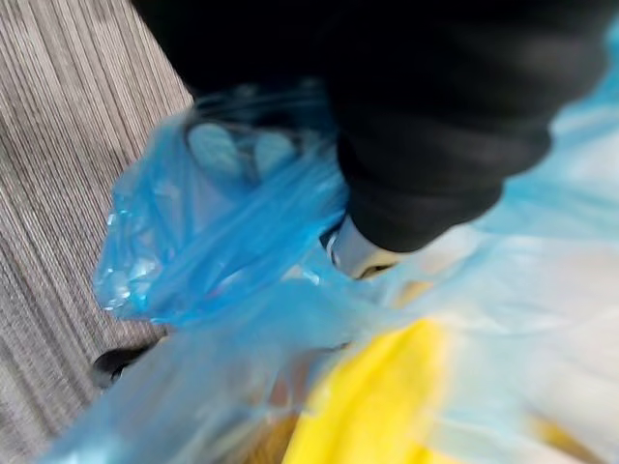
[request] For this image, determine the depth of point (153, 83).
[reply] ~48.3 cm
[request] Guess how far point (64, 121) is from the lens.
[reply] ~42.9 cm
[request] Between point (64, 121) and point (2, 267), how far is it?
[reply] ~22.4 cm
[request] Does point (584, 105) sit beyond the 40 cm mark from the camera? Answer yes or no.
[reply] no
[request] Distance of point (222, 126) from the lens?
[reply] ~10.7 cm
